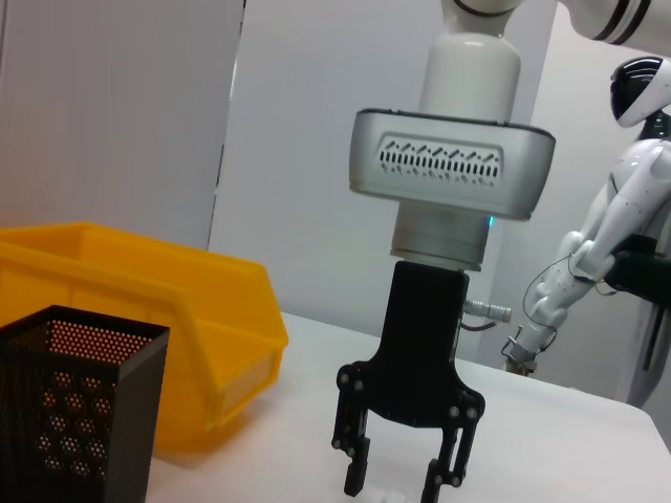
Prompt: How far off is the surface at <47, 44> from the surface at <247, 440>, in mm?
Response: Best guess: 372 millimetres.

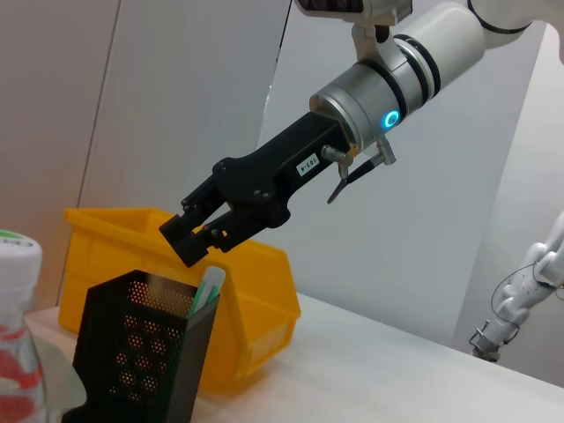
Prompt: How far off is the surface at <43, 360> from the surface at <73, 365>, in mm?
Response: Best guess: 22 millimetres.

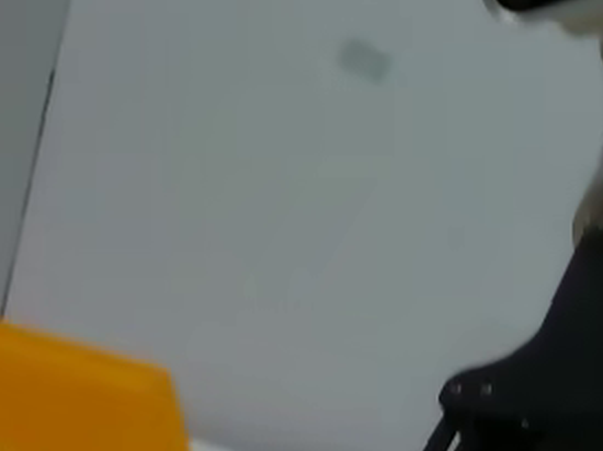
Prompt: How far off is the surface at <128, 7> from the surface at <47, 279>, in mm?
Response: Best guess: 187 millimetres.

